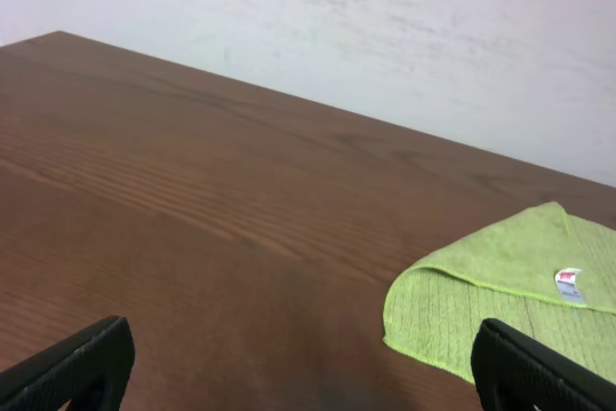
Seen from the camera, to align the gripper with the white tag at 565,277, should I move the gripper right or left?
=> right
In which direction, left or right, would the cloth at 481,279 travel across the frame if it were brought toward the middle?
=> left
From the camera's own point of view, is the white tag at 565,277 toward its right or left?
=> right
